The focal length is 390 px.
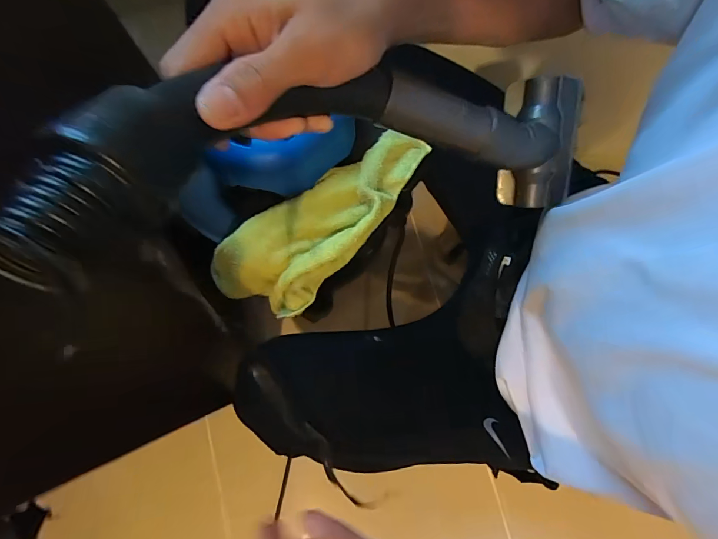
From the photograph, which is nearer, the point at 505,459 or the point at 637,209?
the point at 637,209

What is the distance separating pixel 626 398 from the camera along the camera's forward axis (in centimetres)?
24.8

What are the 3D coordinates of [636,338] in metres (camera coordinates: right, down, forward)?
(0.169, 0.042, 0.237)

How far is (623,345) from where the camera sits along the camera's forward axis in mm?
251

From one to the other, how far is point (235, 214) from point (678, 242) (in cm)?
41.1

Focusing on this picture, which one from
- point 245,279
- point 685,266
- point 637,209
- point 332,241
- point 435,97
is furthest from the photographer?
point 245,279

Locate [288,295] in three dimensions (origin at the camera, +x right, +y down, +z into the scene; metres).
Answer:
(-0.086, 0.032, 0.475)

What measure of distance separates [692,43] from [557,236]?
0.500 feet

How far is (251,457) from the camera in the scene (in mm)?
718

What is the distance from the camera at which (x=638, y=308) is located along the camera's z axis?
0.237 metres

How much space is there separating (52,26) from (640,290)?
2.164 ft

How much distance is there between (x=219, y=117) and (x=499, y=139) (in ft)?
0.721

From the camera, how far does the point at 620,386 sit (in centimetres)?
25.4

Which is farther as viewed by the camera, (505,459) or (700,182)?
(505,459)

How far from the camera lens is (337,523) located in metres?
0.250

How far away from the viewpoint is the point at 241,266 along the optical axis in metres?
0.464

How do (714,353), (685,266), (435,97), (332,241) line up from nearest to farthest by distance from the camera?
(714,353) < (685,266) < (435,97) < (332,241)

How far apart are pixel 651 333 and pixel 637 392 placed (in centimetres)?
3.8

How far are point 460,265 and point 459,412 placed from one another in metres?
0.373

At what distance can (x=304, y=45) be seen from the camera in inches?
7.54

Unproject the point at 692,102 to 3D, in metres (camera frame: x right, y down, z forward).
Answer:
(0.213, -0.107, 0.249)

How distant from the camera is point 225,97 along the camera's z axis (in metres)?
0.182

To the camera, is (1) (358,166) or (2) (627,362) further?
(1) (358,166)
